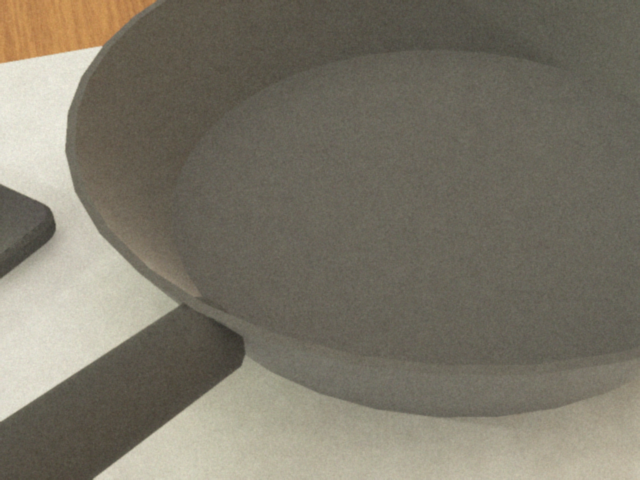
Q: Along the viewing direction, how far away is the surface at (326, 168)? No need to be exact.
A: 35 cm
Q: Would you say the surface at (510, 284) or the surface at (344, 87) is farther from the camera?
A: the surface at (344, 87)
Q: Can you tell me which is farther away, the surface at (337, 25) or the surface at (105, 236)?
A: the surface at (337, 25)
